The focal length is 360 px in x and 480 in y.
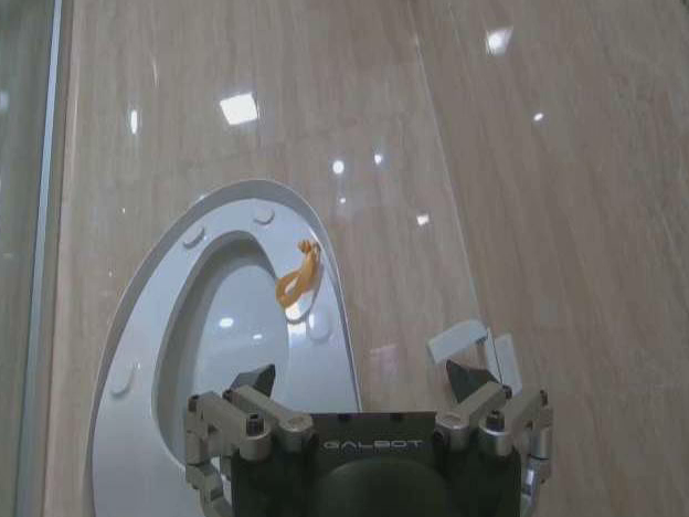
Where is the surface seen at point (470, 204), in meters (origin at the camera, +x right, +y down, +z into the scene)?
(0.289, -0.093, 0.816)

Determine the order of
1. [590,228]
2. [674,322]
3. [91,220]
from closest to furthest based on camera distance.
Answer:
1. [674,322]
2. [590,228]
3. [91,220]

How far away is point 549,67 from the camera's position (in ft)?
1.509

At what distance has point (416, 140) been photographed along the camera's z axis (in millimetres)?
988

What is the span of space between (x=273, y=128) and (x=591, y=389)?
34.85 inches

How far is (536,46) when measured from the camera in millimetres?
484

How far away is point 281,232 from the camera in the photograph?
2.016 ft

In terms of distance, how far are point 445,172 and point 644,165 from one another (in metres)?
0.630

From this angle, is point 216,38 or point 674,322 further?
point 216,38

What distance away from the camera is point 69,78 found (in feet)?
3.696

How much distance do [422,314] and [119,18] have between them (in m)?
1.198

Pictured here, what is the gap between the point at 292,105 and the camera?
41.29 inches

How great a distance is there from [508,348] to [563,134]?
328 mm

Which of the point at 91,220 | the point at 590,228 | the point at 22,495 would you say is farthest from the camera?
the point at 91,220

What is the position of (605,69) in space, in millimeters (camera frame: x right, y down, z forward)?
(272, -148, 365)

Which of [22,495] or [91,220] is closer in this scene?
[22,495]

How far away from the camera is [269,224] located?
631 millimetres

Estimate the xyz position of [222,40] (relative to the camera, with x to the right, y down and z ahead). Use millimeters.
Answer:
(-386, -515, 1123)

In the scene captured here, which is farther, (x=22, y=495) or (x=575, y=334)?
(x=22, y=495)

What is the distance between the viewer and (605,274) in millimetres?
406

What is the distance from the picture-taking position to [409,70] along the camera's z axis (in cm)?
105.0

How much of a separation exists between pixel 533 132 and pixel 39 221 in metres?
1.209

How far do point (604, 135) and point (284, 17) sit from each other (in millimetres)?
1008
